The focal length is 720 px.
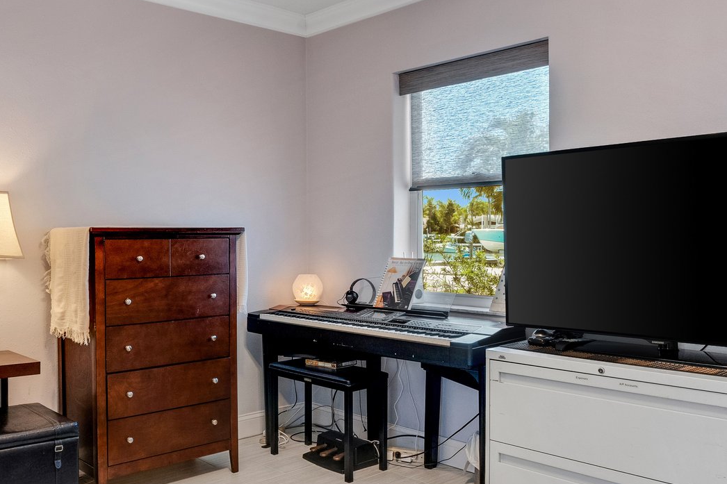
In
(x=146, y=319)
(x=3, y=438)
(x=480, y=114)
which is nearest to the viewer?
(x=3, y=438)

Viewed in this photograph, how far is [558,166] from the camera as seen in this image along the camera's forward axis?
116 inches

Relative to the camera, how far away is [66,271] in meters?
3.11

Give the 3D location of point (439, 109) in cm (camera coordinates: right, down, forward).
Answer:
(39, -71, 397)

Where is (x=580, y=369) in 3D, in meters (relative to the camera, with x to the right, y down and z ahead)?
(0.76, 0.46, 2.69)

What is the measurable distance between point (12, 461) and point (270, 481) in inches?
48.1

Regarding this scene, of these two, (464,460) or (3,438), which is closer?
(3,438)

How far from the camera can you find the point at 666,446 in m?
2.49

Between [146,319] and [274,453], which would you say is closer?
[146,319]

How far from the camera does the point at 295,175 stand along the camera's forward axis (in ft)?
14.6

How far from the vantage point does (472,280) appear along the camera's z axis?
12.5ft

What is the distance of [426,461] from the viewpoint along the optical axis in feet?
12.1

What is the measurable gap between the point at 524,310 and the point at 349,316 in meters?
0.99

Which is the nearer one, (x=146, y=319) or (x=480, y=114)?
(x=146, y=319)

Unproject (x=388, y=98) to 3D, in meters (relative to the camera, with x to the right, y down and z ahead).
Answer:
(0.12, -0.79, 4.07)

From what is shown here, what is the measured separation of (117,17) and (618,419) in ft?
9.59

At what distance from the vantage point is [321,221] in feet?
14.5

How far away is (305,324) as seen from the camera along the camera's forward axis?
3.66m

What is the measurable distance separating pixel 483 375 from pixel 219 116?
207 centimetres

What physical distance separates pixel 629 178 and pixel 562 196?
0.81 ft

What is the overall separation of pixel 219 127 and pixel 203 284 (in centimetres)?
109

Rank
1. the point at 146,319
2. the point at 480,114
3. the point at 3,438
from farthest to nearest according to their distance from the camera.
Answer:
1. the point at 480,114
2. the point at 146,319
3. the point at 3,438

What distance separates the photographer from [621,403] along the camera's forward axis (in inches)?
102
